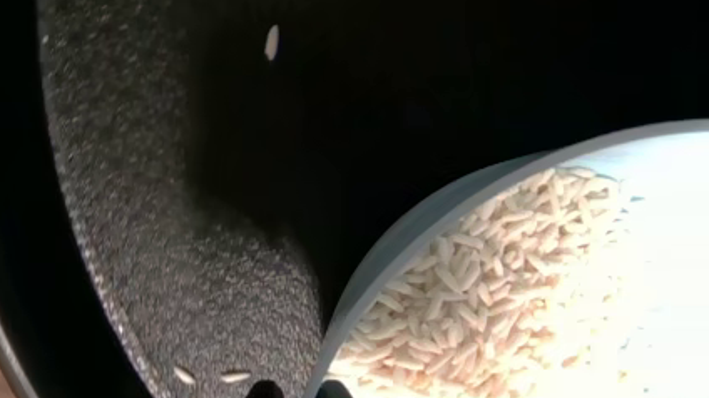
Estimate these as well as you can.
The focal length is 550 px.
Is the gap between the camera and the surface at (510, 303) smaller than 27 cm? Yes
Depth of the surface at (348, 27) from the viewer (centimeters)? 11.5 cm
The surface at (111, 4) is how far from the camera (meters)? 0.106 m
